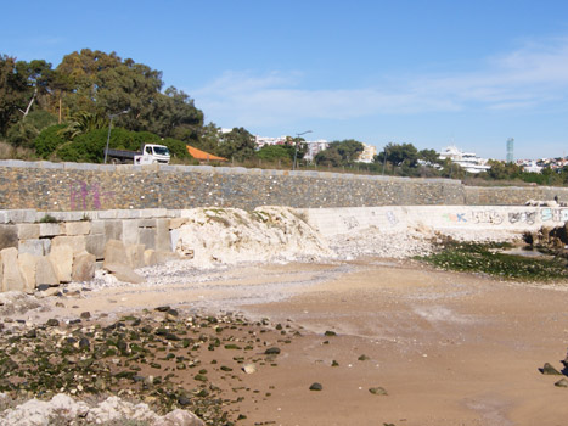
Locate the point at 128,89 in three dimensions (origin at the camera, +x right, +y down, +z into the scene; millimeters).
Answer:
(-11357, -9104, 49971)

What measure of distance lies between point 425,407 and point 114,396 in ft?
10.9

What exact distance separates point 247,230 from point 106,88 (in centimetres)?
3947

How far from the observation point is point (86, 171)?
22.7m

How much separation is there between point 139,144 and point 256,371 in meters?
29.4

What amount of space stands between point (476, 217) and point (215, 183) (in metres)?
16.1

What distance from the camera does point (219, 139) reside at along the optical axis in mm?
62151

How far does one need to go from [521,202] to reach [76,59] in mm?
42891

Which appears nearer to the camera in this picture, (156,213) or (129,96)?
(156,213)

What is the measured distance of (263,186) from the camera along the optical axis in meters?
26.7

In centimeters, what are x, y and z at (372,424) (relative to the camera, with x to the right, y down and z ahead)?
(92, 219, 676)

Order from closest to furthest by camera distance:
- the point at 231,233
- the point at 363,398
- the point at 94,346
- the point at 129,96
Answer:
the point at 363,398, the point at 94,346, the point at 231,233, the point at 129,96

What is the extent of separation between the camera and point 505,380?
819 centimetres

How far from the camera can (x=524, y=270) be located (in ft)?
62.8

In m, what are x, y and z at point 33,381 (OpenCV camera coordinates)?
(-2.74, 1.86, 7.59)

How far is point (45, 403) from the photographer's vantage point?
6.33m

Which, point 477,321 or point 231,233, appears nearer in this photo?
point 477,321

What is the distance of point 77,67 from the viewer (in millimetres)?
63349

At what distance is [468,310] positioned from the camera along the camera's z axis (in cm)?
1231

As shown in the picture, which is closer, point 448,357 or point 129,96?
point 448,357

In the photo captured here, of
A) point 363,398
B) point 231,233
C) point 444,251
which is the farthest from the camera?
point 444,251

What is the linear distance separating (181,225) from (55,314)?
23.9 ft

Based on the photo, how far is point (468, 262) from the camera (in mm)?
20920
